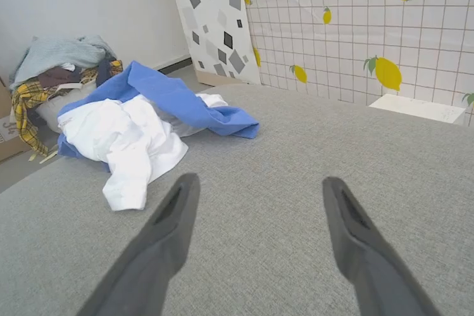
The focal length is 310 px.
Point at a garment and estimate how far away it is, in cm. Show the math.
Location: (50, 52)
Opposite edges: (17, 66), (104, 41)
Span in pixels = sqrt((104 - 17)^2 + (66 - 41)^2) = 91 px
Real span: about 38.9 cm
Distance = focal length * real span / span in pixels = 310 * 38.9 / 91 = 132.5 cm
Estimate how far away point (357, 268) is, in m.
0.079
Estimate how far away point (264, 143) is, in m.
0.376
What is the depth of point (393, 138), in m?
0.341
